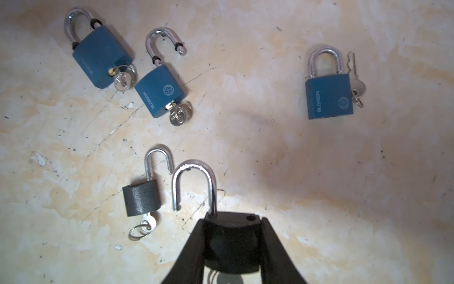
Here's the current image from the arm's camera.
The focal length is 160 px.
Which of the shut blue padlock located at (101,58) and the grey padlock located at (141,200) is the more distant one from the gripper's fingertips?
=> the shut blue padlock
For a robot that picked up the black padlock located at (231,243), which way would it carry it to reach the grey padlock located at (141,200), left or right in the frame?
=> left
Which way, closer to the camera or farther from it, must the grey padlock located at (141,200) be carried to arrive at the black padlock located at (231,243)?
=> closer
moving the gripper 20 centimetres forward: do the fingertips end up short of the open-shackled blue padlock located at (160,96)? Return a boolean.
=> false
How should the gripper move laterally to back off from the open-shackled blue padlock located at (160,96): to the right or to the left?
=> right
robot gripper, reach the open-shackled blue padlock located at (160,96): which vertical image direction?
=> up
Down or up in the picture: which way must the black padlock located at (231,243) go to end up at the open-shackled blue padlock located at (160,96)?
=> up
